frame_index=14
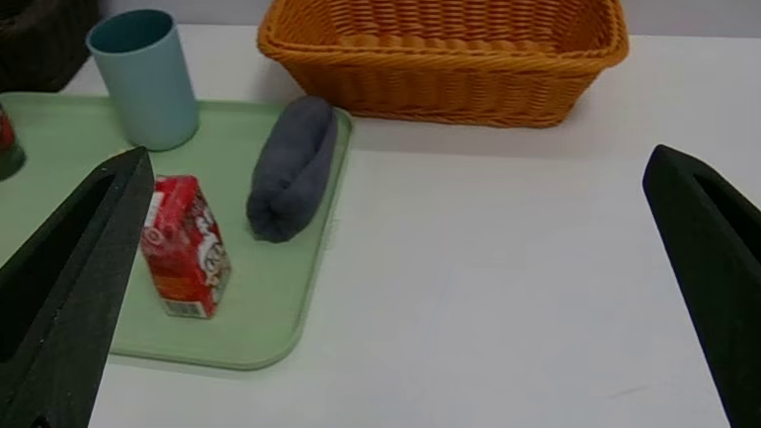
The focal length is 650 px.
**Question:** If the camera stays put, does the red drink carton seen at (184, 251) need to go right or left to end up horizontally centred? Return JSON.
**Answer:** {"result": "right"}

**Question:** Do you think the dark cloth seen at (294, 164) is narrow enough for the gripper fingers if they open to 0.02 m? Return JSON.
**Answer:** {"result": false}

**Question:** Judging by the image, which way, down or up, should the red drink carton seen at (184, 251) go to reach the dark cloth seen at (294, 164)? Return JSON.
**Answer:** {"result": "up"}

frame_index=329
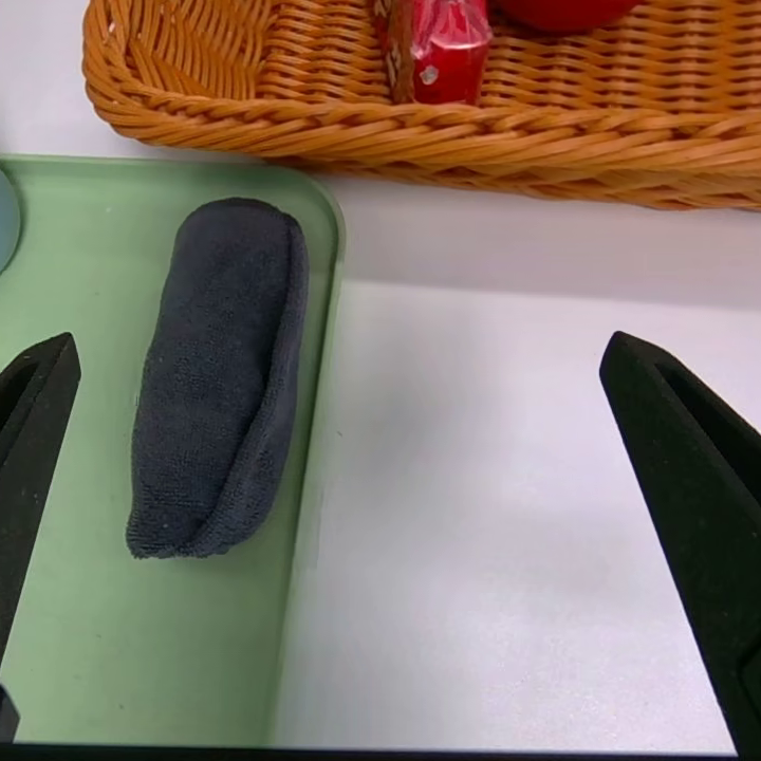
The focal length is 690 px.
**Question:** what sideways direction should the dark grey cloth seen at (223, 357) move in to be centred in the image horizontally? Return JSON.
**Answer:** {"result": "right"}

